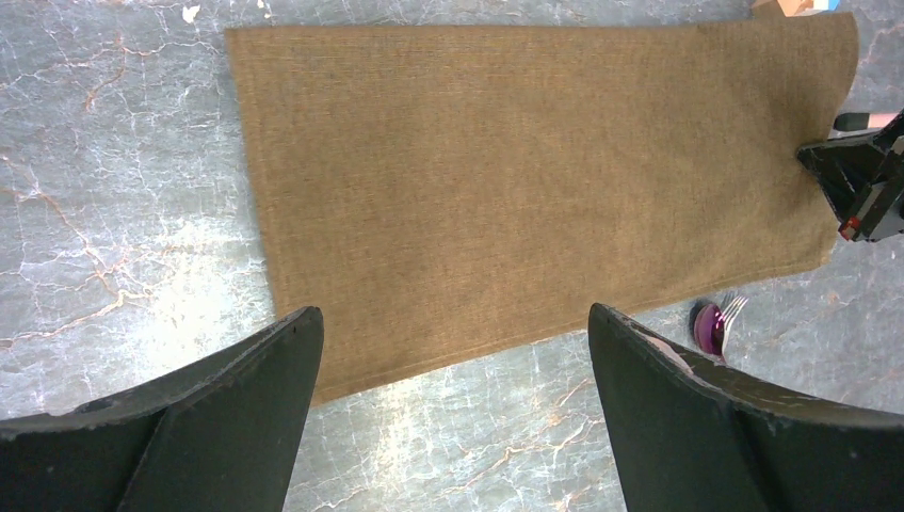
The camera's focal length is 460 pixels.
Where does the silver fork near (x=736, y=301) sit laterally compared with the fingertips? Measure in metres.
Approximately 0.280m to the right.
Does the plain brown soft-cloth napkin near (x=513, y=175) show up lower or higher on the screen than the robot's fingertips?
The plain brown soft-cloth napkin near (x=513, y=175) is higher in the image.
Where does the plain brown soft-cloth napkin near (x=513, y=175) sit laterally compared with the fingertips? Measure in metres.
Approximately 0.044m to the right.
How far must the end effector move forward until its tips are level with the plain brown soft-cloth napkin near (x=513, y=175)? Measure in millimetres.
That'd be 187mm.
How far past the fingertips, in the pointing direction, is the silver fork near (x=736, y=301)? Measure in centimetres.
It's 17.5cm.
